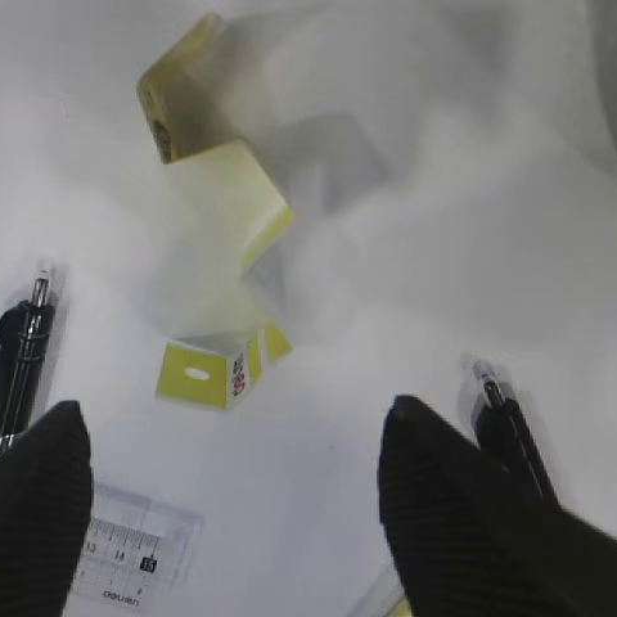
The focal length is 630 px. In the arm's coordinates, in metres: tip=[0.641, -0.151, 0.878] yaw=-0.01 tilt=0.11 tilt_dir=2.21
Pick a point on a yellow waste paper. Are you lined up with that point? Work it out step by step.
Yellow waste paper: pixel (215, 257)
Going straight down, the gripper lands at: (242, 276)
Error right in the image ≈ -0.009 m
Error up in the image ≈ 0.006 m
Image right, in the arm's axes = (cos(yaw), sin(yaw)) = (cos(-0.01), sin(-0.01)) = (1.000, -0.010)
Image up, in the arm's axes = (-sin(yaw), cos(yaw)) = (0.010, 1.000)
Move = error right · image right + error up · image up = -0.009 · (1.000, -0.010) + 0.006 · (0.010, 1.000) = (-0.009, 0.006) m
Target = tip + move = (0.641, -0.151) + (-0.009, 0.006) = (0.632, -0.145) m
Length of the move = √((-0.009)² + 0.006²) = 0.011 m
Lined up (within 0.02 m)? 0.011 < 0.02, so yes
